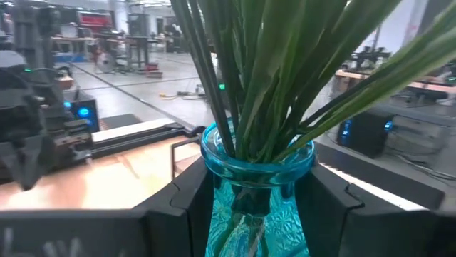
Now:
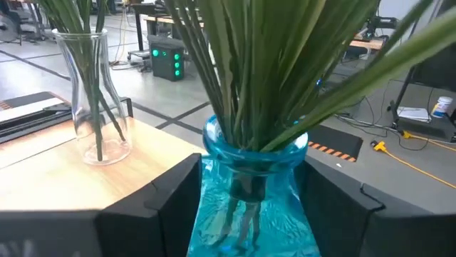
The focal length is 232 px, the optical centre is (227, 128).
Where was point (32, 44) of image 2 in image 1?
[122, 75]
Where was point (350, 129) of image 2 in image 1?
[428, 180]
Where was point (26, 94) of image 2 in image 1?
[115, 114]
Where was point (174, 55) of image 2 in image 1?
hidden
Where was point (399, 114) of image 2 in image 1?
out of view
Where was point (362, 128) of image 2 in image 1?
[443, 181]
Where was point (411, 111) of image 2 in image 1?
out of view
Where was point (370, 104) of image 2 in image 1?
[453, 154]
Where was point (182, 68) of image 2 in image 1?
hidden
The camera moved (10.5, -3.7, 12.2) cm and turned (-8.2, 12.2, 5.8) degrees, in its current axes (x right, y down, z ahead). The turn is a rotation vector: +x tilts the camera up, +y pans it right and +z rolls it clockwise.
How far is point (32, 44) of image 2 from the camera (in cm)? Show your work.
In image 1: (122, 75)
Lens distortion: small
With the camera's turn undone = (122, 75) rotated by (8.2, -12.2, -5.8) degrees = (40, 44)
Shift in x = 40 - 32 = 8 px, too small to triangulate
Depth: about 468.2 cm
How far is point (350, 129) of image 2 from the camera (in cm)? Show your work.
In image 1: (428, 180)
Lens distortion: small
With the camera's turn undone = (428, 180) rotated by (8.2, -12.2, -5.8) degrees = (354, 126)
Shift in x = 354 - 350 = 4 px, too small to triangulate
Depth: about 247.0 cm
